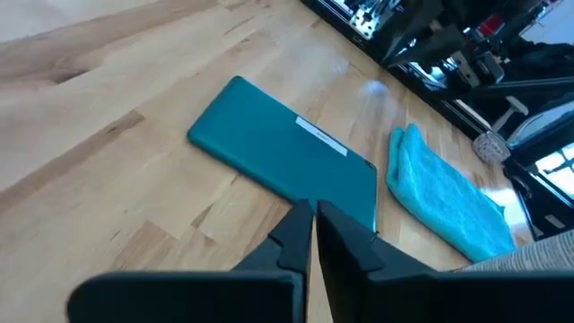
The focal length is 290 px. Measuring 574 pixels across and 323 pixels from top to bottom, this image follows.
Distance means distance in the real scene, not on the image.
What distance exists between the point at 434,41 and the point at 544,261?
23.4 cm

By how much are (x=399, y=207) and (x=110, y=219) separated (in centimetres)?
27.7

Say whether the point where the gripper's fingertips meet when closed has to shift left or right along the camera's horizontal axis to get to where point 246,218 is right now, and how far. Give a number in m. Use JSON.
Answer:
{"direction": "left", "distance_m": 0.041}

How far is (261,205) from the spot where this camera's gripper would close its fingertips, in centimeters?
11.9

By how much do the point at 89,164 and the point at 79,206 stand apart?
0.03m

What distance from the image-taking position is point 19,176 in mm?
155

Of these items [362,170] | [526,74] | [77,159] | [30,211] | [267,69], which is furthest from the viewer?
[526,74]

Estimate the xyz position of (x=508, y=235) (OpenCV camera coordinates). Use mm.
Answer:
(305, 99, 399)

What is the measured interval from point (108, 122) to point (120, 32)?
10.3 cm

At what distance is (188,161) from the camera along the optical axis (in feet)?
0.70

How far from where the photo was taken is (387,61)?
32.5cm

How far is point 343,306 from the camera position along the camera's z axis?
0.242 ft

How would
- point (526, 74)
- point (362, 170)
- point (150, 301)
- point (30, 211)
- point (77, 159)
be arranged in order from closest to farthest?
point (150, 301), point (30, 211), point (77, 159), point (362, 170), point (526, 74)

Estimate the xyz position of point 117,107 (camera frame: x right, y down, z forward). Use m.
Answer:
(-0.124, -0.041, 0.208)

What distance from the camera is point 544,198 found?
2.039ft

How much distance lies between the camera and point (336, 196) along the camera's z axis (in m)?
0.26

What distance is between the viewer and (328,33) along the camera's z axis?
53.9cm

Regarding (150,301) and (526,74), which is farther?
(526,74)

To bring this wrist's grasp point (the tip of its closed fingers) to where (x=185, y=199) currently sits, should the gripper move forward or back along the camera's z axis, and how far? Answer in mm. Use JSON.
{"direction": "forward", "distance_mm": 86}

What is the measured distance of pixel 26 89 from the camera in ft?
0.60

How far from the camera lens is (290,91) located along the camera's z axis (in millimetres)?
359

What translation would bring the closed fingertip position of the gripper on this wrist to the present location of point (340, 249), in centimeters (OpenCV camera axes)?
(0.3, 0.3, -3.5)

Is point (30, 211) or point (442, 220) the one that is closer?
point (30, 211)

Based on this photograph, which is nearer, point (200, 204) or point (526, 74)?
point (200, 204)

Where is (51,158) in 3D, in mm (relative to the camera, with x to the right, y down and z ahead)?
(-139, -3, 168)

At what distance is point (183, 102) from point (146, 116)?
0.04 meters

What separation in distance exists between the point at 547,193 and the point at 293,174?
66.2 cm
